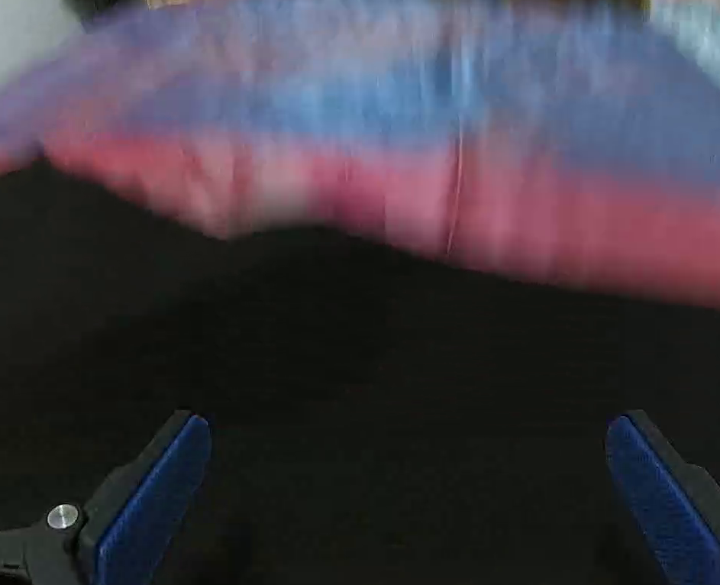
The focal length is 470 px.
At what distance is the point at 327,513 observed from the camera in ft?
0.448

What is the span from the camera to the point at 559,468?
140 millimetres

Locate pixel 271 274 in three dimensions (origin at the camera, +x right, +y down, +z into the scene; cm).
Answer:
(-4.0, -0.8, 21.1)

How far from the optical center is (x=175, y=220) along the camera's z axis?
0.242 metres

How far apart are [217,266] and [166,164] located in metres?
0.154

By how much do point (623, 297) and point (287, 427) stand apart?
15.9 cm

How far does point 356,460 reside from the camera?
0.149 metres

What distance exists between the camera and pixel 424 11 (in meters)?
0.642

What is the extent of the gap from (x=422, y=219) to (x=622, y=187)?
152 mm

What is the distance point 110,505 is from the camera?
7.4 centimetres

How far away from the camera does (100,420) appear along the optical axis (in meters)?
0.160

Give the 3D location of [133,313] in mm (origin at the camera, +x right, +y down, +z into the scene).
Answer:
(-104, 10, 197)

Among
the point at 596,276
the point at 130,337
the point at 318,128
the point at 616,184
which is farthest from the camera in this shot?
the point at 318,128

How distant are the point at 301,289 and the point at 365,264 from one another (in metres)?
0.031

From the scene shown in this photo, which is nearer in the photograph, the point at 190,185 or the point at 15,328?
the point at 15,328

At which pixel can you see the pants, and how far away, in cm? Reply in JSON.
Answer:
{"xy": [399, 365], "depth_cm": 17.5}

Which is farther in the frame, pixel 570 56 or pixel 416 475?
pixel 570 56

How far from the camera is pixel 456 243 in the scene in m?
0.243
